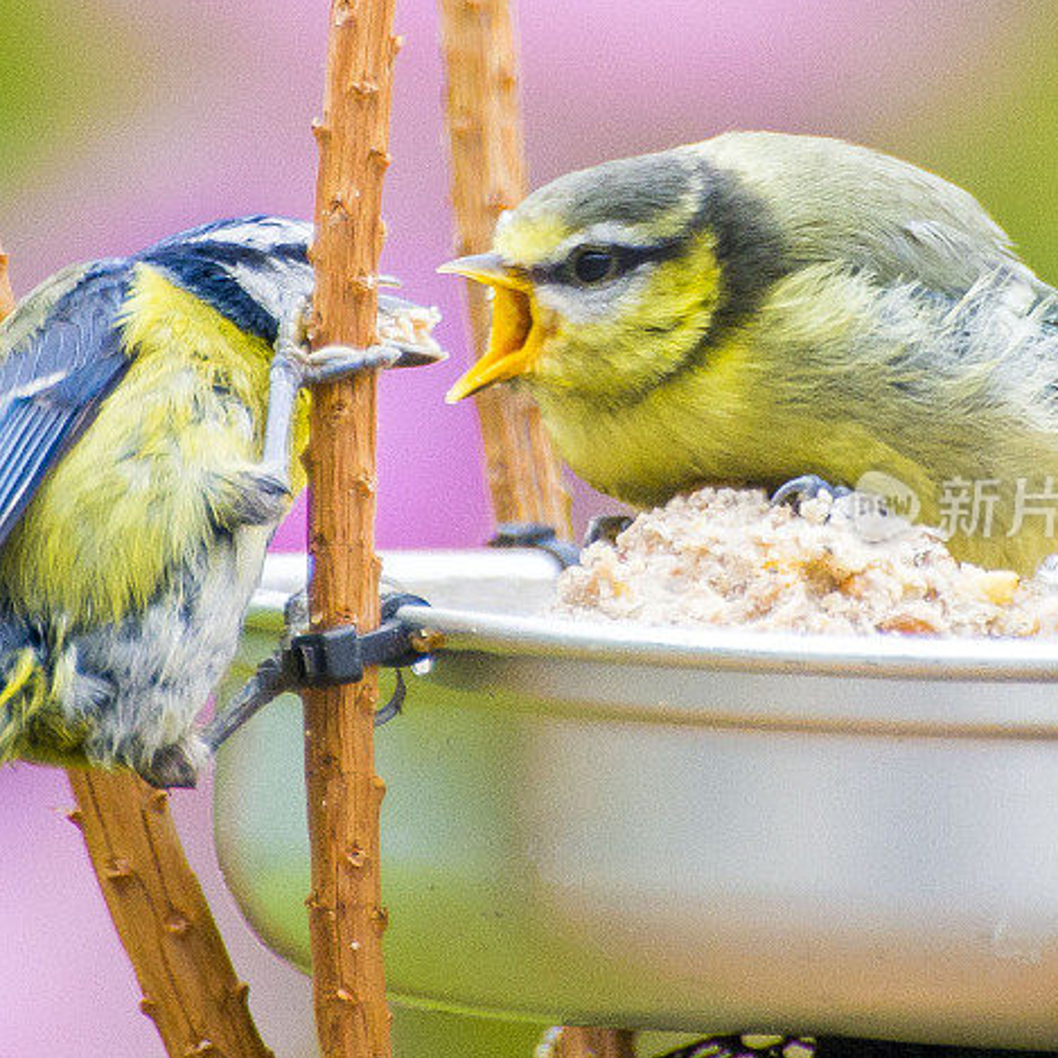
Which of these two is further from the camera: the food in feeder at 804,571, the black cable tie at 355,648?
The food in feeder.
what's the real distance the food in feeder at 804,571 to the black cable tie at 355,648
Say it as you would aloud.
Seventy-six millimetres.
